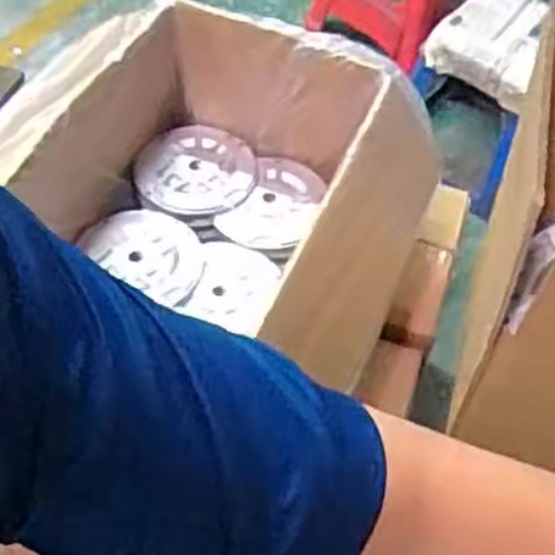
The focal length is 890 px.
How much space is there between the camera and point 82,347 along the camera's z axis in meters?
0.27

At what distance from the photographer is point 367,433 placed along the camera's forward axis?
32.1 centimetres

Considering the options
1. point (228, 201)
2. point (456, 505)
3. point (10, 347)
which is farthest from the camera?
point (228, 201)

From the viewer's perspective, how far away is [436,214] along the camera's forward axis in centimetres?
107.5

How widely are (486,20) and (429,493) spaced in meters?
1.54

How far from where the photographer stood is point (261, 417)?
305 mm

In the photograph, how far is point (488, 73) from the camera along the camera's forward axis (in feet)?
5.50

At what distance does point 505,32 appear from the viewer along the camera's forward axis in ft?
5.44

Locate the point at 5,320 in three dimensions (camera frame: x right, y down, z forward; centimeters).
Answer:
(-7.8, 1.2, 25.3)

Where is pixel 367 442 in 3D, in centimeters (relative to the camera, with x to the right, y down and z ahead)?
(3.2, 5.9, 31.8)

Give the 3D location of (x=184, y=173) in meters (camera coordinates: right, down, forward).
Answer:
(-0.105, -0.117, 1.000)

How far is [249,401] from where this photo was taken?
0.31 meters

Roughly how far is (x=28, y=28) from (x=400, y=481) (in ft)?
6.21

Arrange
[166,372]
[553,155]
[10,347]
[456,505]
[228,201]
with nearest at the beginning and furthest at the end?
[10,347] → [166,372] → [456,505] → [553,155] → [228,201]

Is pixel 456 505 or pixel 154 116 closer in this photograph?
pixel 456 505

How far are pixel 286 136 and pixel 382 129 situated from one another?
17.0 cm

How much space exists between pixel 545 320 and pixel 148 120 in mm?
560

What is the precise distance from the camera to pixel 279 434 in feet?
0.99

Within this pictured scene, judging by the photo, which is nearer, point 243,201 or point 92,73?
point 92,73

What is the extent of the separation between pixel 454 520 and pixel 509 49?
1.46 metres

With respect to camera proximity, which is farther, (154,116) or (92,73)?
(154,116)

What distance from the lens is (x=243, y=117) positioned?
1020 mm
